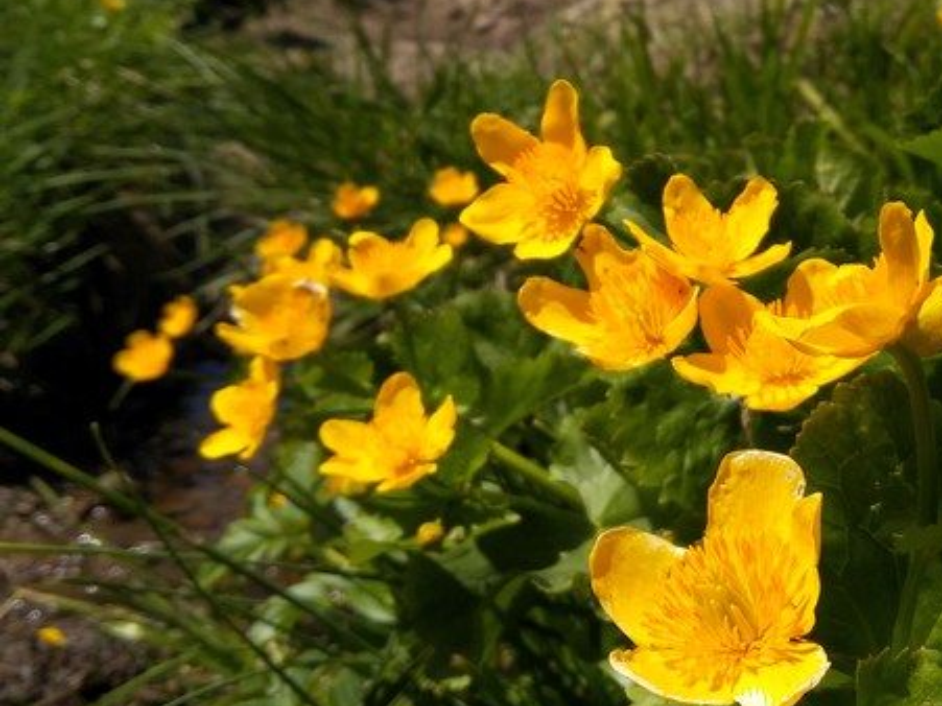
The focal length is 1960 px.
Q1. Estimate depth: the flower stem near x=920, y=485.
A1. 277 millimetres

